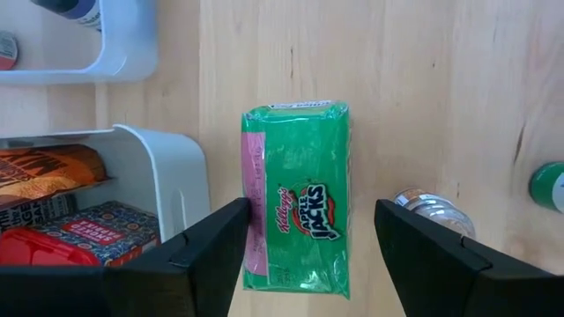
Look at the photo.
Prompt: To back off from the green-capped bottle, should the gripper slide right or left?
Response: left

Prompt: To reach the small silver-capped jar, does the green-capped bottle need to go left or right, judging by the image?
Response: left

